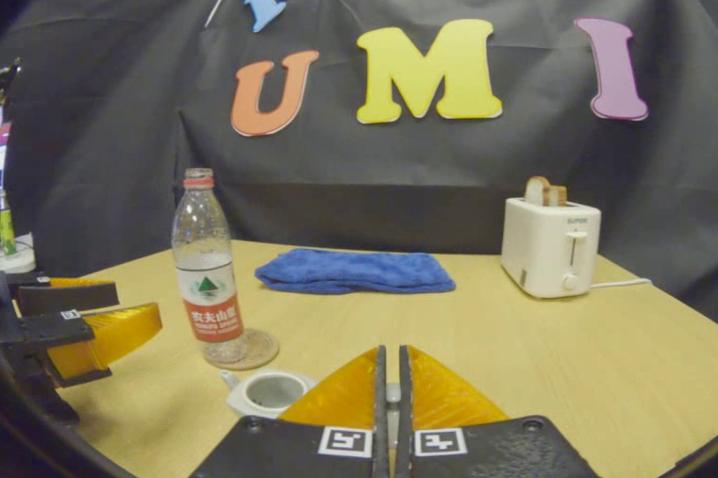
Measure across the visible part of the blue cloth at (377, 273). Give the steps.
True span ≈ 36.3 cm
Edges: (257, 269), (448, 276)
Span in pixels = √((448 - 257)² + (276 - 269)²) = 191 px
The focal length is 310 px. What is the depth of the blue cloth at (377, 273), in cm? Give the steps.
Depth = focal length × true span / span in pixels = 310 × 36.3 / 191 = 58.9 cm
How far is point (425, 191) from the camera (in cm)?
77.1
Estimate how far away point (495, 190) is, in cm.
71.4
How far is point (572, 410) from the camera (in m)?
0.196
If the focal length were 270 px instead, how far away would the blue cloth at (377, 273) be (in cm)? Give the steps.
Depth = focal length × true span / span in pixels = 270 × 36.3 / 191 = 51.3 cm
